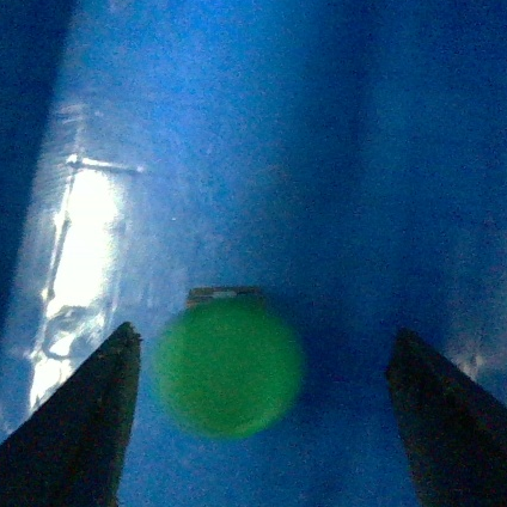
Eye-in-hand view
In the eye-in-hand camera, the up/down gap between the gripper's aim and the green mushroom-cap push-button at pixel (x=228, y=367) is 15 mm down.
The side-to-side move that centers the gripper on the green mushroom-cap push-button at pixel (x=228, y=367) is 6 mm left.
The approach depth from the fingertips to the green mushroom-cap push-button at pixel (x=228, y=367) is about 5 mm.
